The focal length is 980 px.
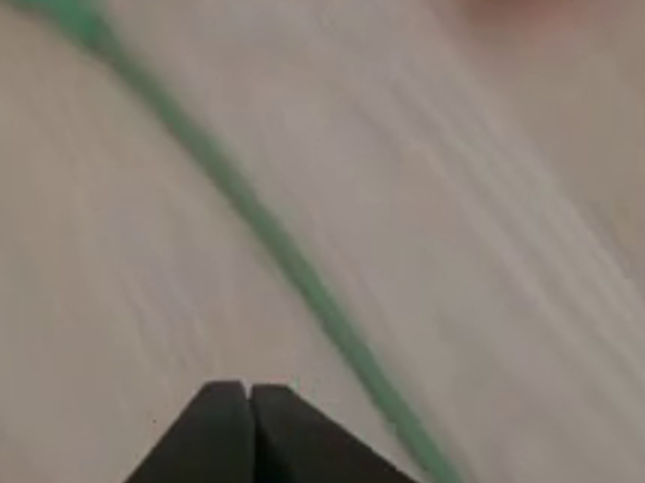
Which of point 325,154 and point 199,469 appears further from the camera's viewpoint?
point 325,154

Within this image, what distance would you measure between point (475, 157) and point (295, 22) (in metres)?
0.06

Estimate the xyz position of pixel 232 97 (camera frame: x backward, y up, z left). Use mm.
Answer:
(-232, 34, 22)

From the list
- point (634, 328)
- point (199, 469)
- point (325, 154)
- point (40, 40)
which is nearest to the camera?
point (199, 469)

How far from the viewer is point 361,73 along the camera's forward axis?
0.752ft

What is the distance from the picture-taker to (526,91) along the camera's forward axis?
0.22 meters

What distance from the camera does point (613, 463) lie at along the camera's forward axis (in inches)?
7.78

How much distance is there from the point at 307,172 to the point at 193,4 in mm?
55

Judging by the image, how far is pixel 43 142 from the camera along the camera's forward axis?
0.24 meters

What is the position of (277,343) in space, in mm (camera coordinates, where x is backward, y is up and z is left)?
(-213, -22, 11)

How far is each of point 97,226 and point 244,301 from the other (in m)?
0.04

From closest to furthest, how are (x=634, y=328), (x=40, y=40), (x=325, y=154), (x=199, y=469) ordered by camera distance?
(x=199, y=469)
(x=634, y=328)
(x=325, y=154)
(x=40, y=40)

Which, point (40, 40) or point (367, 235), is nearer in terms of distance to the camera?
point (367, 235)

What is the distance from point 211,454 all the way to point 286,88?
157 millimetres

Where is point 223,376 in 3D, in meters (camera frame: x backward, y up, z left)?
(-0.212, -0.030, 0.022)

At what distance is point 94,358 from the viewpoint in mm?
218

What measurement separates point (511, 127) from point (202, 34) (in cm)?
7.7

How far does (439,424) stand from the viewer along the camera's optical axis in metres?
0.20

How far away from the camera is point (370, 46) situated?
0.23 metres

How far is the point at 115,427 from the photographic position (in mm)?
212

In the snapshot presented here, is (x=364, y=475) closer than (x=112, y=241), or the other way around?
(x=364, y=475)

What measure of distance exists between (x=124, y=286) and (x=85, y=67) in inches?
2.34

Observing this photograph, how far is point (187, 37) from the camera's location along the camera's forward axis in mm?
239
